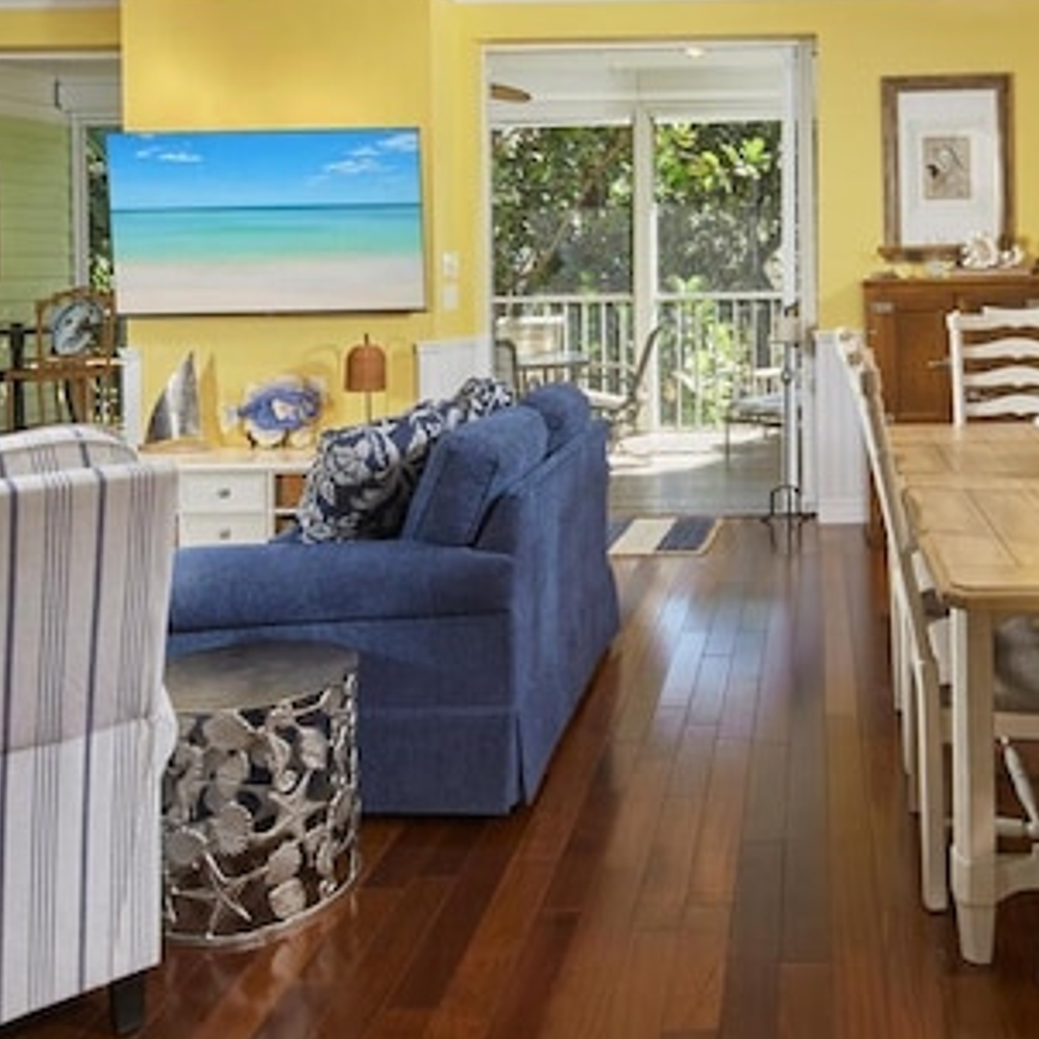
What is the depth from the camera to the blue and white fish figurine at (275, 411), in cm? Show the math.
Opposite edges: (236, 411), (322, 411)
True span across the line of sight ≈ 35.2 cm
Apparent span = 322 - 236 = 86 px
Focal length ≈ 1640 px
Distance = focal length * true span / apparent span = 1640 * 35.2 / 86 = 671.3 cm
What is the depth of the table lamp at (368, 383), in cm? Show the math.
Opposite edges: (368, 335), (368, 421)
True span across the line of sight ≈ 34.4 cm
Apparent span = 421 - 335 = 86 px
Distance = focal length * true span / apparent span = 1640 * 34.4 / 86 = 656.0 cm
